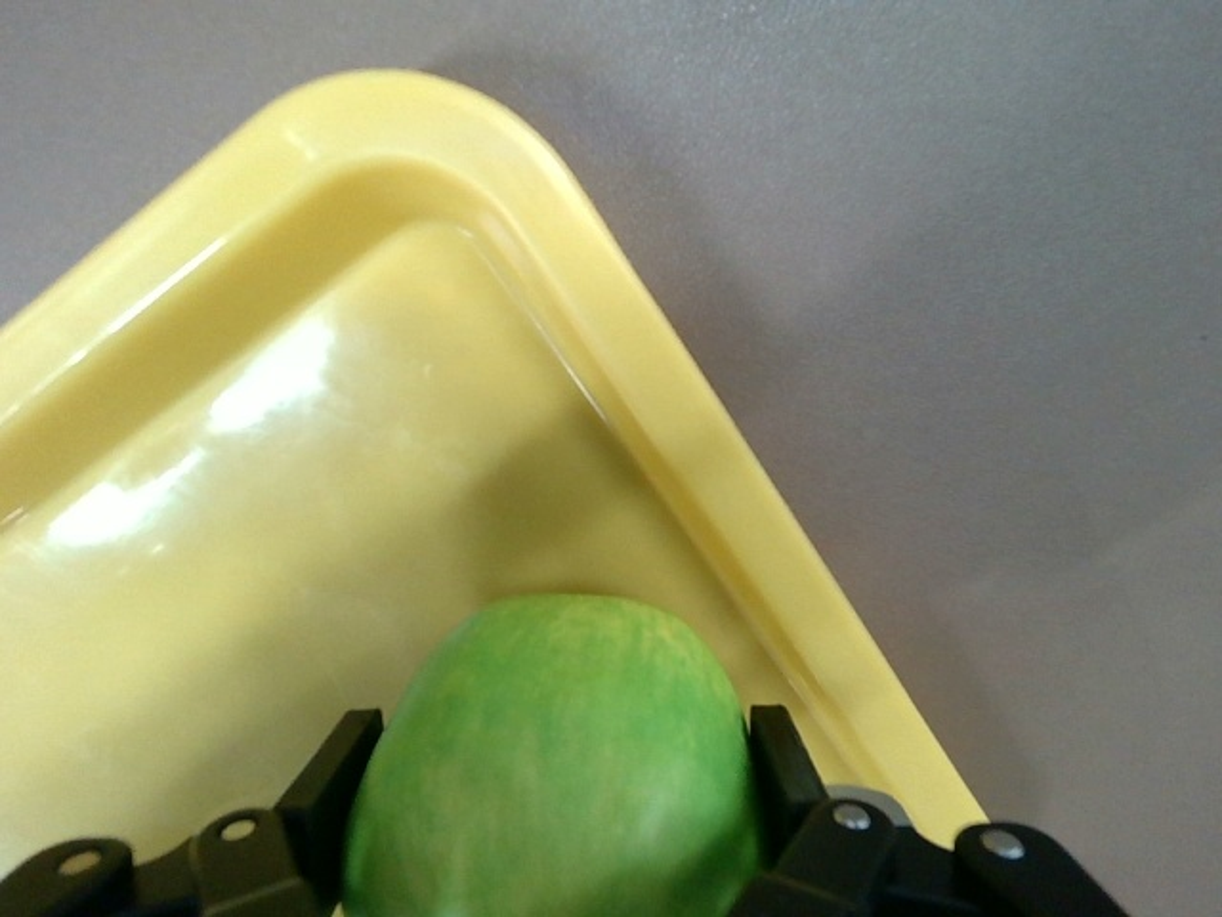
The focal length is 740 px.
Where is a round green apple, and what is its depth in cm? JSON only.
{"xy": [558, 772], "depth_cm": 11.3}
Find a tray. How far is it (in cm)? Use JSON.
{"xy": [367, 390], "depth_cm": 16.0}
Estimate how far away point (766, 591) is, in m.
0.148
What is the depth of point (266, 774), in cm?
19.8
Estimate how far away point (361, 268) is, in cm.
14.9
